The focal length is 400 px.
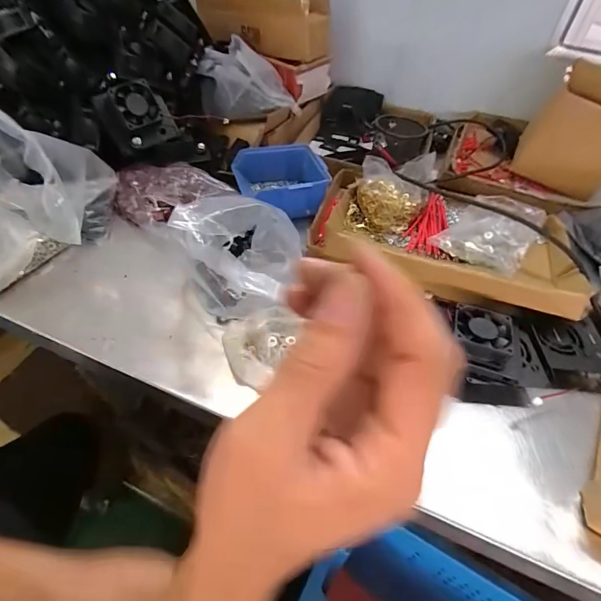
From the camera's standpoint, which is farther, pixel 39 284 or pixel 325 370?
pixel 39 284

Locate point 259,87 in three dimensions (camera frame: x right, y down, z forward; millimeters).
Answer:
(-74, -378, 707)

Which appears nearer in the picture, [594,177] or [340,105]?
[594,177]

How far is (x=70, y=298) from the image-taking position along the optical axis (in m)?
0.50

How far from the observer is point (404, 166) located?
0.65 metres

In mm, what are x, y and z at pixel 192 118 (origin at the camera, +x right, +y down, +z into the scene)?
(-181, -305, 668)

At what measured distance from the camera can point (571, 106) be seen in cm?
61.4

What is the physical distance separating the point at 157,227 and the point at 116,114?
0.622 ft

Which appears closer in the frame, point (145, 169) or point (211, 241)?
point (211, 241)

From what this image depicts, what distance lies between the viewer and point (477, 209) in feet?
1.93

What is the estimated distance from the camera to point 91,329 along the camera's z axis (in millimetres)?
460

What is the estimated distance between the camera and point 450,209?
2.081 feet

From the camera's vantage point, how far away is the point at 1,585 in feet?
0.94

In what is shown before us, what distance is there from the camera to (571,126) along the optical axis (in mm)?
641

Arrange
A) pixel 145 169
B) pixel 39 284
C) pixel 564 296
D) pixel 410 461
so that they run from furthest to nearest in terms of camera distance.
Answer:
pixel 145 169 → pixel 39 284 → pixel 564 296 → pixel 410 461

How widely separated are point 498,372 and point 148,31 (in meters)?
0.75

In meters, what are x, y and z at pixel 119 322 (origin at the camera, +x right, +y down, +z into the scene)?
(-0.219, 0.026, 0.481)

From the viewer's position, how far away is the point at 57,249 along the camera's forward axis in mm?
540

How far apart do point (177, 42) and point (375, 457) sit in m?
0.76

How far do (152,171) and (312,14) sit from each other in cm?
46.9

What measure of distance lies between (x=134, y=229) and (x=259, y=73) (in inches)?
13.87

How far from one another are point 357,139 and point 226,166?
0.986 ft

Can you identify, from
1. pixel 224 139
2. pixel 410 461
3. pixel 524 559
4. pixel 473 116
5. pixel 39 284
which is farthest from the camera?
pixel 473 116
